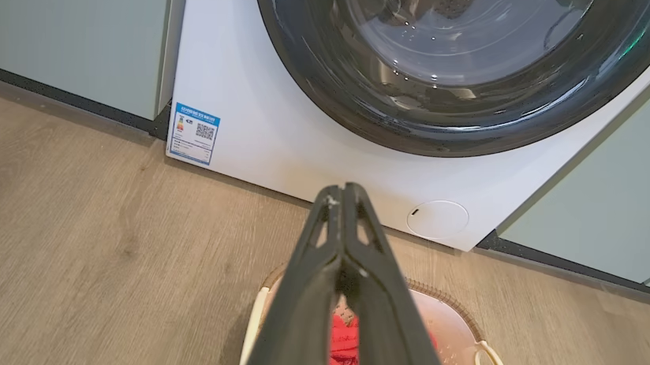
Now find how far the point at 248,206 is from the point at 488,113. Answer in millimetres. 431
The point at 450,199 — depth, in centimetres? 67.4
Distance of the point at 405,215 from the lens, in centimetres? 71.9
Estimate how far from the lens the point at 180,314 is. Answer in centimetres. 54.7
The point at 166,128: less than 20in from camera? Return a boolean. False
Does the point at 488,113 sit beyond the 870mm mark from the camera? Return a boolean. False
